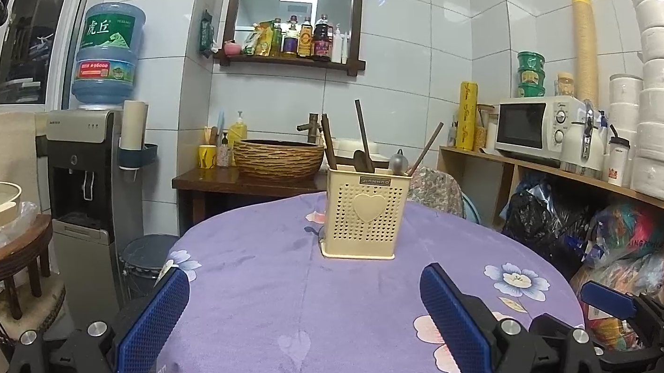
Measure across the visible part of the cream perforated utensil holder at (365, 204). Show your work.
Real size ≈ 13.4 cm
Opposite edges: (326, 209), (402, 218)
Size in pixels = √((402 − 326)² + (218 − 209)²) = 77 px
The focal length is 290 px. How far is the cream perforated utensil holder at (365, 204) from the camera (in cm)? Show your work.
Depth = focal length × real size ÷ size in pixels = 290 × 13.4 ÷ 77 = 50.5 cm
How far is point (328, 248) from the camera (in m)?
0.495
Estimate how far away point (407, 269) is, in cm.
46.1
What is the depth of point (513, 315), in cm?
30.6
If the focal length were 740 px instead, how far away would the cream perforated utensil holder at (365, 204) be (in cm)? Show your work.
Depth = focal length × real size ÷ size in pixels = 740 × 13.4 ÷ 77 = 128.8 cm
